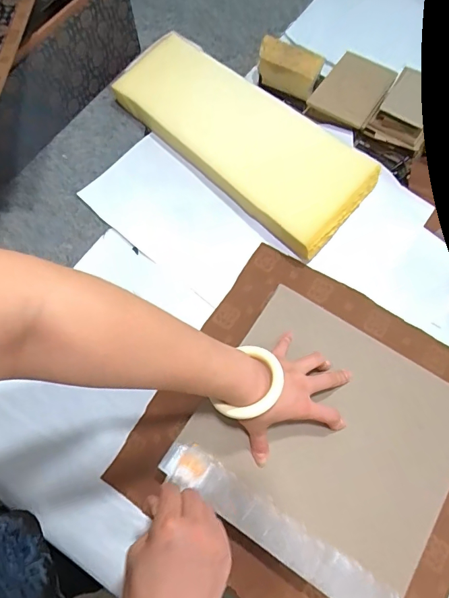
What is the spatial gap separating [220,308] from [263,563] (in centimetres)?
33.3

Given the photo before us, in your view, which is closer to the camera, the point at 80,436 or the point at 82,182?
the point at 80,436

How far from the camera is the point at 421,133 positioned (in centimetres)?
65.6

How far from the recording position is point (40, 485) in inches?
20.67

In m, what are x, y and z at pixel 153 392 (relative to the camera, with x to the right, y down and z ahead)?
(-0.097, 0.129, 0.565)

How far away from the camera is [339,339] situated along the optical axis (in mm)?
535

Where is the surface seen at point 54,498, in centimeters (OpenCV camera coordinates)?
(-21.4, 25.2, 52.0)

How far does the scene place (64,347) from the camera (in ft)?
0.85

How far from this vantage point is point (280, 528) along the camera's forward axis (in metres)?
0.47

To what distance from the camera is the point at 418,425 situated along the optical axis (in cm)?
50.1

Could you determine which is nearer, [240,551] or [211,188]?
[240,551]

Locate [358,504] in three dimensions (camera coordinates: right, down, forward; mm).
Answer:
(158, 243, 487)

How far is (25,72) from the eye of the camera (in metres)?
0.61

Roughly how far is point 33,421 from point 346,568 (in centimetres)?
42.8

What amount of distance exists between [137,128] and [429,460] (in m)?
0.68

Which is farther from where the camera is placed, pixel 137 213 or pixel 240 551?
pixel 137 213

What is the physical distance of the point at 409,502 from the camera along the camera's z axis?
0.48 m

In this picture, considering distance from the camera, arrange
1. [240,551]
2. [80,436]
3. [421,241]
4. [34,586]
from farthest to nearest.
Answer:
[421,241], [80,436], [240,551], [34,586]

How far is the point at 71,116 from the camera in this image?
2.384 feet

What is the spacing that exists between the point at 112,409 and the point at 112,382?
0.28 metres

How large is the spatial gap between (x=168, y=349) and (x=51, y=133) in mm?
575

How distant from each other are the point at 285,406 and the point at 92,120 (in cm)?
60.9

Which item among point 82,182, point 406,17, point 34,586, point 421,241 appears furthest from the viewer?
point 406,17
